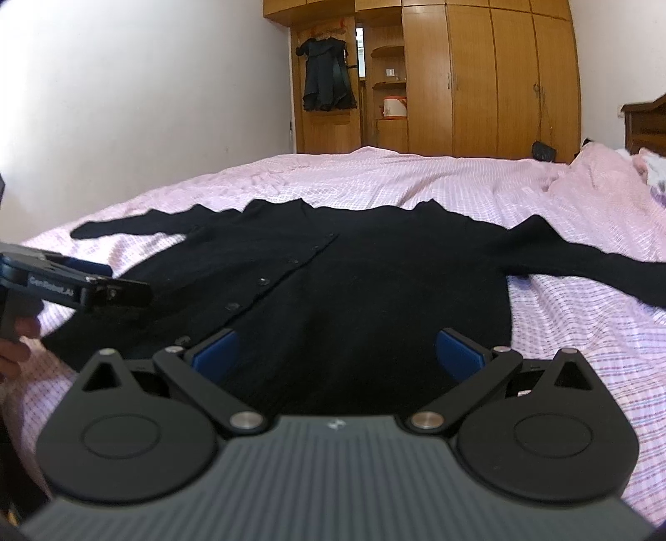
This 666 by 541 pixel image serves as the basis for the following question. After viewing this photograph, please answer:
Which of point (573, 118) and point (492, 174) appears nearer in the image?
point (492, 174)

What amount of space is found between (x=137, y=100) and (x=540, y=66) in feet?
11.254

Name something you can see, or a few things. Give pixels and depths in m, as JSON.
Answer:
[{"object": "hanging dark garment", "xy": [327, 79], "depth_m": 3.053}, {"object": "white wall", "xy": [146, 96], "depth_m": 1.805}]

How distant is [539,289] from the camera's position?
11.52 inches

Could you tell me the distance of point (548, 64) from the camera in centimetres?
192.9

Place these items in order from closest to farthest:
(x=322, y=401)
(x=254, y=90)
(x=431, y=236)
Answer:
(x=322, y=401), (x=431, y=236), (x=254, y=90)

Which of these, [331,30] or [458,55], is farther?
[331,30]

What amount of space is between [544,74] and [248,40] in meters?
3.085

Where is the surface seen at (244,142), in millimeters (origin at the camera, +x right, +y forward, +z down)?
(-1011, 3016, -1270)

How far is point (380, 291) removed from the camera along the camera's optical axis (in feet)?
0.996

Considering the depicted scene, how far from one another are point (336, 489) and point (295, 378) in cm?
17.3

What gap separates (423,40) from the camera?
2.289m

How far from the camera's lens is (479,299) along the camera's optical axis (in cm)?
28.1

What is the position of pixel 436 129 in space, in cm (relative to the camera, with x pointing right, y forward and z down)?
(89.6, 260.3, -124.1)

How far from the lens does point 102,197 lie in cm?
166.1

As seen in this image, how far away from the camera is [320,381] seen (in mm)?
204

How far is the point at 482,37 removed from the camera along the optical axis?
206.3 centimetres

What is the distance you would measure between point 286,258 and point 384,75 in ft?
11.407
